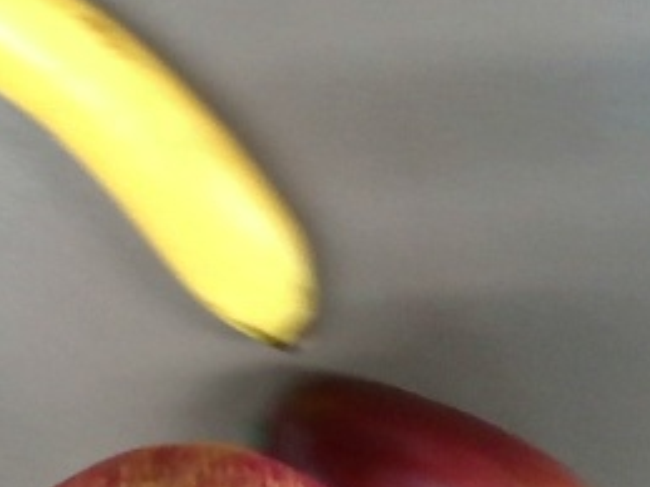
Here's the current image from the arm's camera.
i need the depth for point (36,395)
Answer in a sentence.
In camera coordinates, point (36,395) has a depth of 11.9 inches.
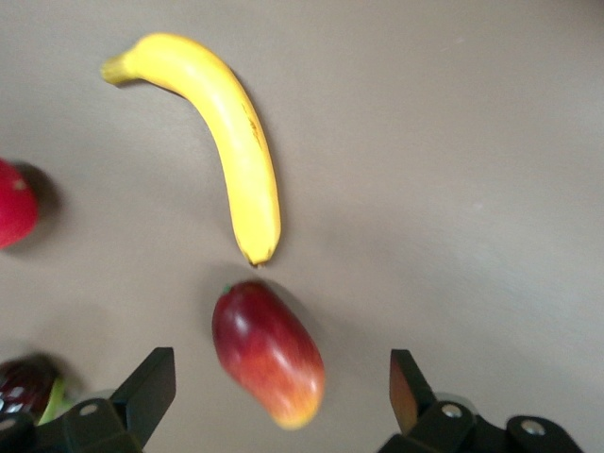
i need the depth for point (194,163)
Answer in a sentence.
In camera coordinates, point (194,163) has a depth of 11.5 inches.
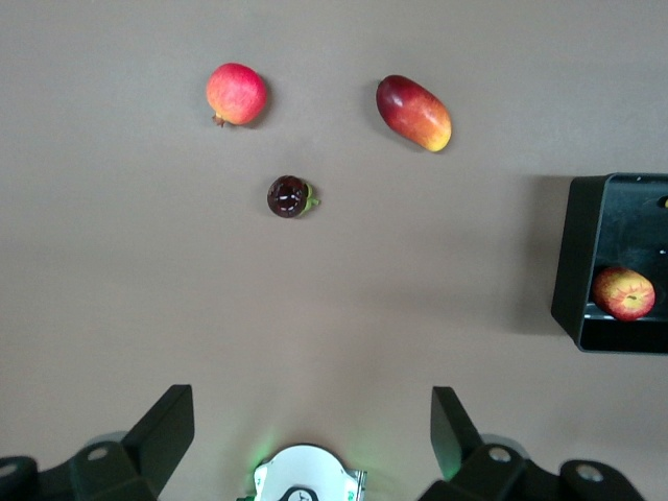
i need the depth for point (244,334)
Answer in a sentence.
In camera coordinates, point (244,334) has a depth of 26.8 inches.
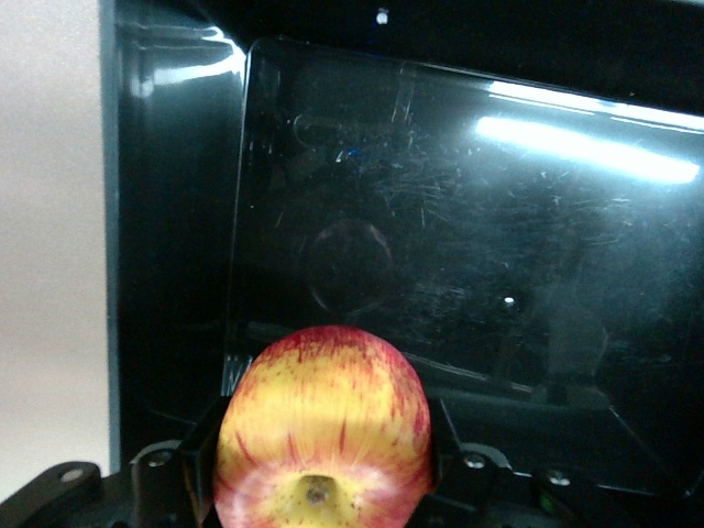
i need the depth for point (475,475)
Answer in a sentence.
In camera coordinates, point (475,475) has a depth of 4.2 inches.
